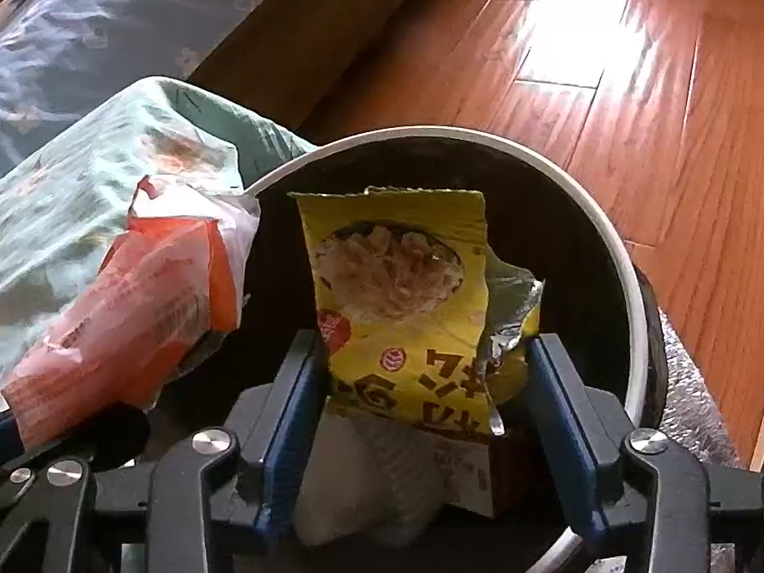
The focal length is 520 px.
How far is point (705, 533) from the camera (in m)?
0.053
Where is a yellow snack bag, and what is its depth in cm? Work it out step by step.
Location: (397, 258)
Opposite edges: (389, 190), (397, 418)
Size in pixels = sqrt((397 - 389)**2 + (418 - 190)**2) = 228 px
Real size ~ 5.2 cm
Distance = focal length * real size / size in pixels = 520 * 5.2 / 228 = 11.9 cm
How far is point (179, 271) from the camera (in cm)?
13.8
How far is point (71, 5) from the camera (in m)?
0.552
